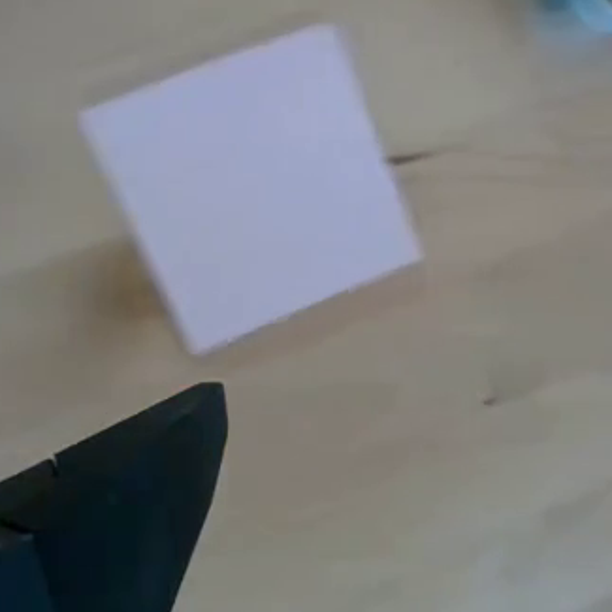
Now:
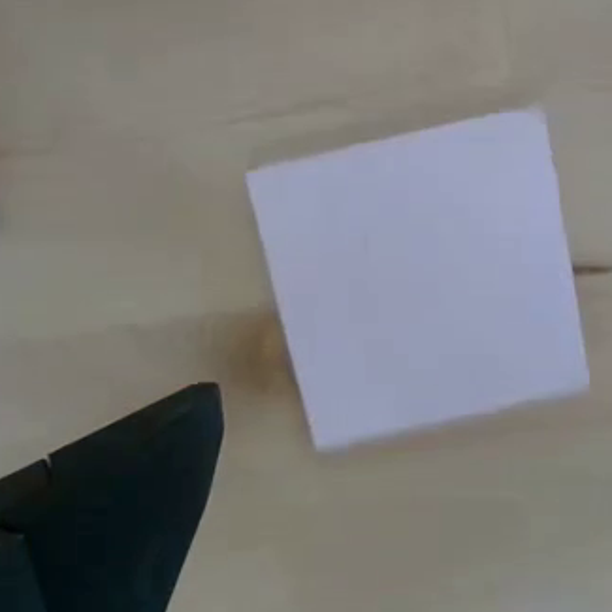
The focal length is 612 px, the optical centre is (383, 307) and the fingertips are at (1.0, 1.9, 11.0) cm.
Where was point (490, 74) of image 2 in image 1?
out of view
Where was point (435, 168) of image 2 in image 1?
[251, 87]
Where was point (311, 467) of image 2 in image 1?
[192, 372]
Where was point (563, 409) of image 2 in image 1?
[405, 282]
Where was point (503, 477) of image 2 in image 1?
[365, 351]
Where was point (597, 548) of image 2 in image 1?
[459, 399]
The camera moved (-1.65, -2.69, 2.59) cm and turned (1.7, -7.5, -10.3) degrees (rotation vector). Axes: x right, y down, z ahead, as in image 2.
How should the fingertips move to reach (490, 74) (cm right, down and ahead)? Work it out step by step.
In image 1: out of view, so can't triangulate
Depth by eye ≈ 15.6 cm
Right of the camera = (x − centre x) × depth / focal length = (490 − 383) × 15.6 / 612 = 2.7 cm
Down from the camera = (y − centre y) × depth / focal length = (74 − 307) × 15.6 / 612 = -5.9 cm
From the fingertips = (right, down, depth) − fingertips = (2.7, -5.9, 15.6) − (1.0, 1.9, 11.0) = (1.7, -7.8, 4.6) cm
Between the fingers? no
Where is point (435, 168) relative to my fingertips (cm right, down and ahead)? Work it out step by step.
In image 1: (251, 87)
Lens distortion: small
Corrected for the turn = (251, 87) rotated by (-1.7, 7.5, 10.3) degrees = (372, 98)
Shift in y = 98 − 168 = -70 px
Pixels from centre = 98 − 307 = -209 px
Depth = (focal length × move down − pixels from centre × move ahead) / shift = (612 × (-2.69) − (-209) × 2.59) / (-70) = (-1646.28 − (-541.31)) / (-70) = -1104.97 / (-70) = 15.8 cm
Right of the camera = (x − centre x) × depth / focal length = (435 − 383) × 15.8 / 612 = 1.3 cm
Down from the camera = (y − centre y) × depth / focal length = (168 − 307) × 15.8 / 612 = -3.6 cm
From the fingertips = (right, down, depth) − fingertips = (1.3, -3.6, 15.8) − (1.0, 1.9, 11.0) = (0.3, -5.5, 4.8) cm
Between the fingers? no
